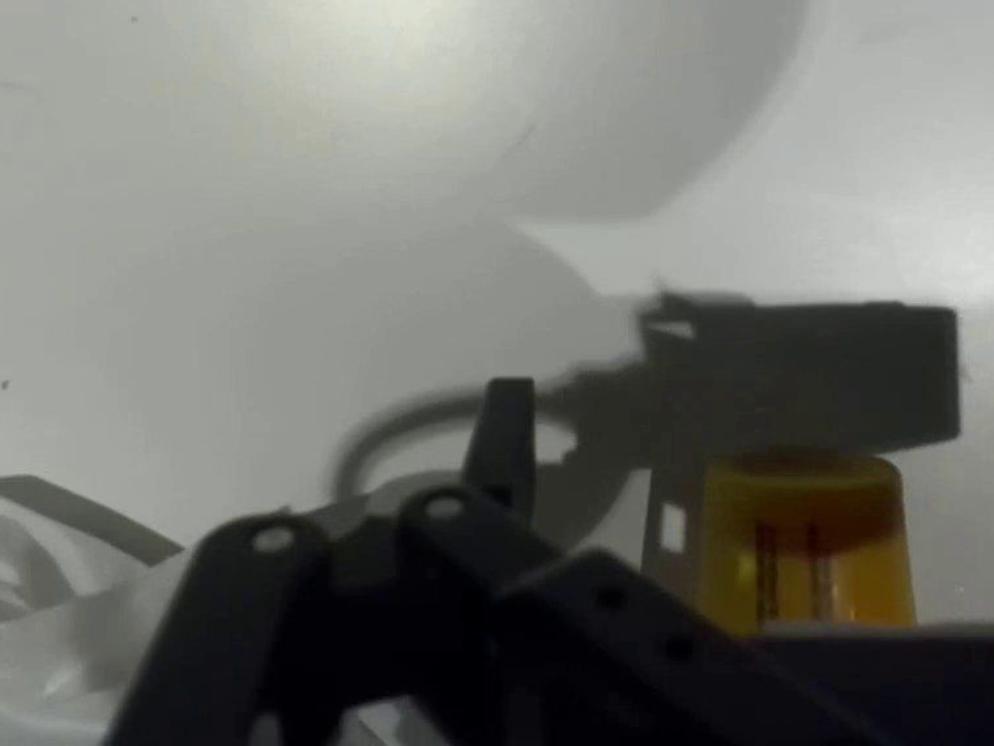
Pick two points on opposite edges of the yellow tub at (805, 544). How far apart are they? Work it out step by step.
Physical size ≈ 3.8 cm
Opposite edges: (700, 546), (906, 536)
Size in the image = √((906 − 700)² + (546 − 536)²) = 206 px
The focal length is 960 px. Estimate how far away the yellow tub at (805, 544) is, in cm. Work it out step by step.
Depth = focal length × physical size / size in the image = 960 × 3.8 / 206 = 17.7 cm
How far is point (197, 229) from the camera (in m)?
0.21
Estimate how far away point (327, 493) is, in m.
0.22
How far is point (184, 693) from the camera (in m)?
0.09
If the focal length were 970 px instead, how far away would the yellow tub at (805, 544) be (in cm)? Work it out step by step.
Depth = focal length × physical size / size in the image = 970 × 3.8 / 206 = 17.9 cm
